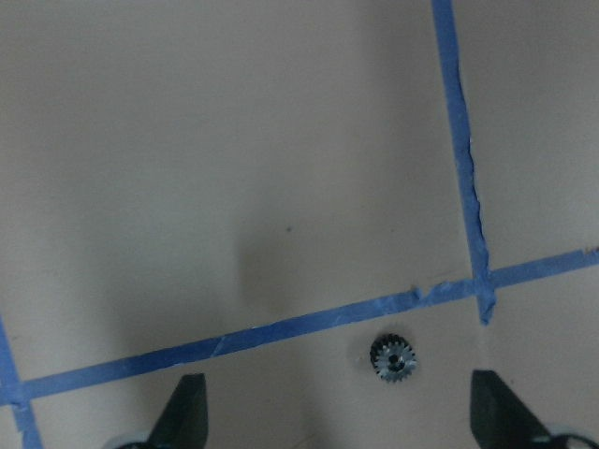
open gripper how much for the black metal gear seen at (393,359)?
0.022 m
